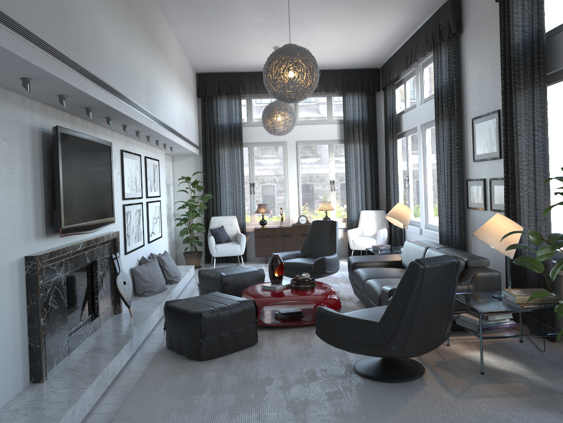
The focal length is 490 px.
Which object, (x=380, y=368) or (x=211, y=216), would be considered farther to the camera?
(x=211, y=216)

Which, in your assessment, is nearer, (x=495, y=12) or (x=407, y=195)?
(x=495, y=12)

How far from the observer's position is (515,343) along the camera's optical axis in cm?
376

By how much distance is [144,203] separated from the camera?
19.7ft

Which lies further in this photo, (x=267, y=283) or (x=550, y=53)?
(x=267, y=283)

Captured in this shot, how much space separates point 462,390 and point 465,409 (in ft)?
0.84

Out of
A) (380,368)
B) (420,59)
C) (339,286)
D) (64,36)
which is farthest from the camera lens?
(420,59)

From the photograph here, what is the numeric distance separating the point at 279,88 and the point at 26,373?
9.15 ft

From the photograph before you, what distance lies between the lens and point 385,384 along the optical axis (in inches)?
121

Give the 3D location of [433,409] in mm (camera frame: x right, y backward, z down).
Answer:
(846, -2711, 1208)

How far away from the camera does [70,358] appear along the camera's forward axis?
335 cm

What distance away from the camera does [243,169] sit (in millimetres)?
8443

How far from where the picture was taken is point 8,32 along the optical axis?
2.05 meters

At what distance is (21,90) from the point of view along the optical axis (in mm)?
2817

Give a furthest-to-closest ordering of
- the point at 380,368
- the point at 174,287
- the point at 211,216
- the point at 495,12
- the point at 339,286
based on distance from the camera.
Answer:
the point at 211,216 → the point at 339,286 → the point at 174,287 → the point at 495,12 → the point at 380,368

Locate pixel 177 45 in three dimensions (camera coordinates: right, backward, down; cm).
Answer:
(-140, -653, -195)

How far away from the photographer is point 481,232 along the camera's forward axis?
3541 mm

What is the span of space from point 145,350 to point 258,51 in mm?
4791

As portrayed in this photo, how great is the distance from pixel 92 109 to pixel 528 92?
133 inches

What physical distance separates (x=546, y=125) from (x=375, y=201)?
16.2 ft

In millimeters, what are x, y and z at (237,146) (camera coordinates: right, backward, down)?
(-767, -8444, -791)

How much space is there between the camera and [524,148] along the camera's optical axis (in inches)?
158

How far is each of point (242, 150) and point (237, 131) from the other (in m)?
0.34
